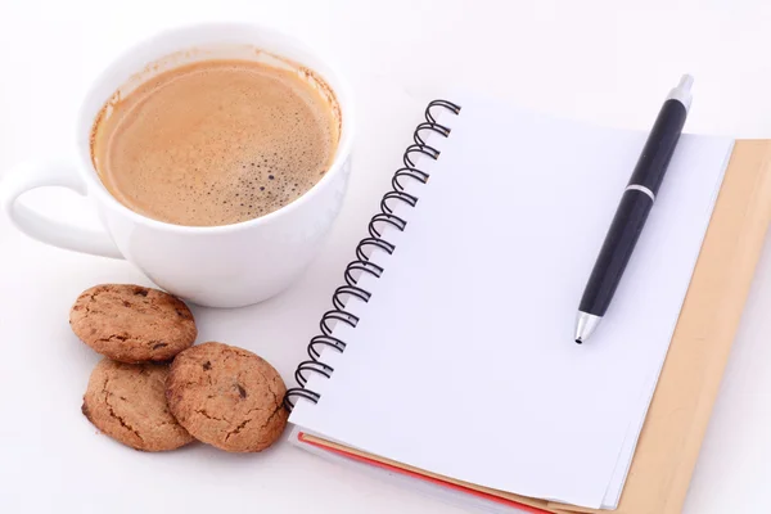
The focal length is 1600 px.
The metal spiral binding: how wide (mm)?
14 millimetres.
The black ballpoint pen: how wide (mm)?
12 millimetres.
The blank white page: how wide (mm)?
166 millimetres.
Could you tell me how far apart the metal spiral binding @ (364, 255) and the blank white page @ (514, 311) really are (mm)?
75 millimetres.
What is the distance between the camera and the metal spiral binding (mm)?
697 millimetres.
